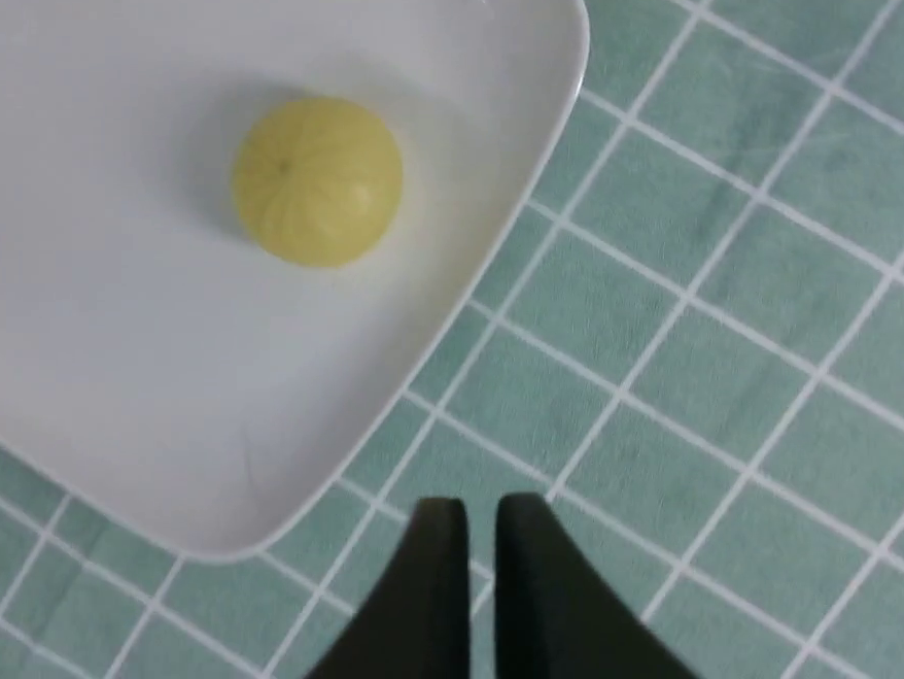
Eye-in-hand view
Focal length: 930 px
the yellow bun width across: 0.052 m
the yellow bun or the large glossy white square plate nearer camera: the yellow bun
Distance (the yellow bun located at (319,172), the large glossy white square plate located at (35,79)): 0.128 m
